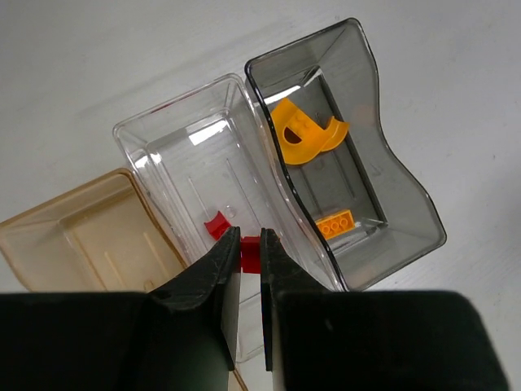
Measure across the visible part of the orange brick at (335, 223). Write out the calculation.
Physical span: about 1.9 cm
Edges: (332, 214), (340, 235)
Span in pixels = sqrt((340 - 332)^2 + (235 - 214)^2) = 22 px
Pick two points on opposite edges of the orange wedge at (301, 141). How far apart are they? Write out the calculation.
Physical span: about 3.7 cm
Edges: (292, 164), (311, 118)
Span in pixels = sqrt((311 - 292)^2 + (164 - 118)^2) = 50 px
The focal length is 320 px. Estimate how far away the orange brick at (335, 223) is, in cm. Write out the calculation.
Depth = focal length * physical span / span in pixels = 320 * 1.9 / 22 = 27.6 cm
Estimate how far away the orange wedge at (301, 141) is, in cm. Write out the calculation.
Depth = focal length * physical span / span in pixels = 320 * 3.7 / 50 = 23.7 cm
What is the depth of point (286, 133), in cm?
24.8
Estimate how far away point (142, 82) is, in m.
0.239
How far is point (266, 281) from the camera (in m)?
0.084
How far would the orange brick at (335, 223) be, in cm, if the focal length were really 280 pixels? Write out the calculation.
Depth = focal length * physical span / span in pixels = 280 * 1.9 / 22 = 24.2 cm
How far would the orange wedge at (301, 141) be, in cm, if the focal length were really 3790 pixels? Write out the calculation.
Depth = focal length * physical span / span in pixels = 3790 * 3.7 / 50 = 280.5 cm
